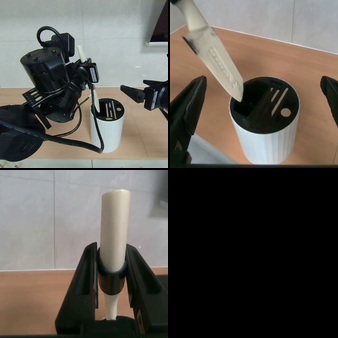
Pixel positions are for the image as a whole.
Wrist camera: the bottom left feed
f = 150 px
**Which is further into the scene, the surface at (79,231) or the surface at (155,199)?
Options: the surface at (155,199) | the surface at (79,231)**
the surface at (79,231)

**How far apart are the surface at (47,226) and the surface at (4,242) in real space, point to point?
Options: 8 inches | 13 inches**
8 inches

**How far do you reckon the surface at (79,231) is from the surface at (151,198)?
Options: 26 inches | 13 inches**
13 inches

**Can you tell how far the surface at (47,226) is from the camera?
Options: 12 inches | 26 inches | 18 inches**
26 inches

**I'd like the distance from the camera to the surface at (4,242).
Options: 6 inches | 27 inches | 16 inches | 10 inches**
27 inches

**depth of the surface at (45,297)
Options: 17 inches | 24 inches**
24 inches

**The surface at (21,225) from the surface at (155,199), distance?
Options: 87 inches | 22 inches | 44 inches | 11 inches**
22 inches

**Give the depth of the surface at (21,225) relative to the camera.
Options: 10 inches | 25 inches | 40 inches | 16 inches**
25 inches

